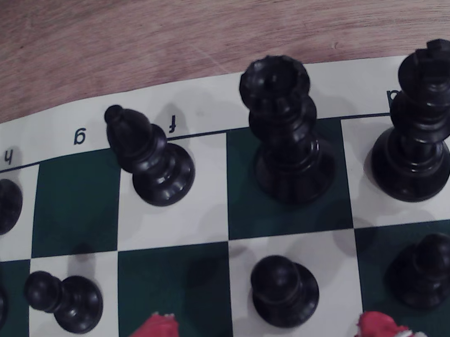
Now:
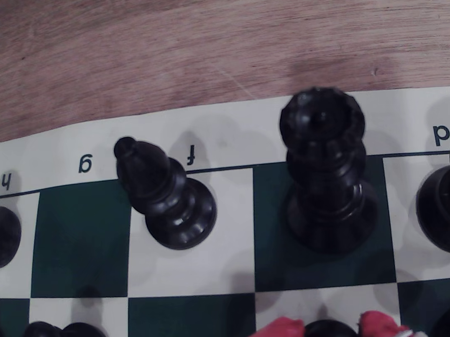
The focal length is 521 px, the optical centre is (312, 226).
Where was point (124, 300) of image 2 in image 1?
[114, 253]
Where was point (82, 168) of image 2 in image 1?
[76, 141]
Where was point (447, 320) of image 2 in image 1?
[399, 261]
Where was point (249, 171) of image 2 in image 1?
[222, 136]
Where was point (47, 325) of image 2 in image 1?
[47, 274]
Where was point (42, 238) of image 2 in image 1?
[41, 204]
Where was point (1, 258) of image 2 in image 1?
[4, 225]
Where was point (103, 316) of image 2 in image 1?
[96, 269]
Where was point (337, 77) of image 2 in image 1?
[301, 51]
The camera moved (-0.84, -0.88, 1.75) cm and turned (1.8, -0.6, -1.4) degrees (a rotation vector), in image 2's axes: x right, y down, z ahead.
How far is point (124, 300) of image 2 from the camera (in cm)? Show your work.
In image 1: (114, 253)
Lens distortion: too large to triangulate
Depth by eye: about 13.6 cm
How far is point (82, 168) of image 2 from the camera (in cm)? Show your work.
In image 1: (76, 141)
Lens distortion: too large to triangulate
Depth by eye: about 15.0 cm
